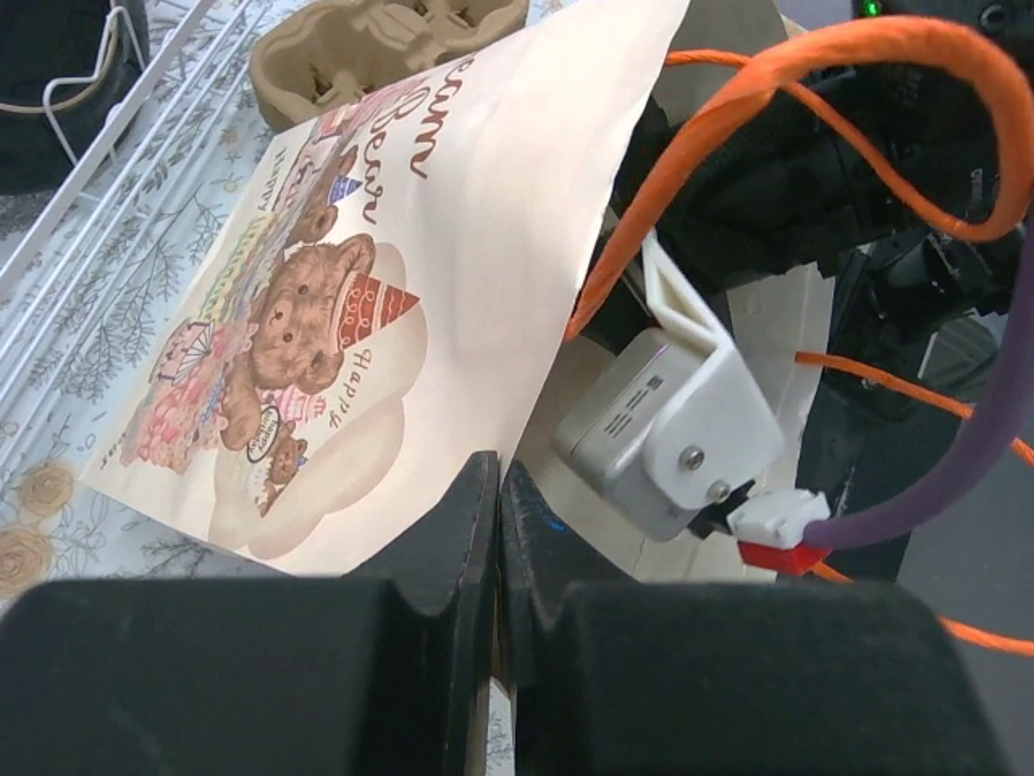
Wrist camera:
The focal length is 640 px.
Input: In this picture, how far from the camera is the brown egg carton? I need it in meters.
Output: ~0.430 m.
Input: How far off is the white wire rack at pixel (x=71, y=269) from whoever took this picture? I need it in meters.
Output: ~0.397 m.
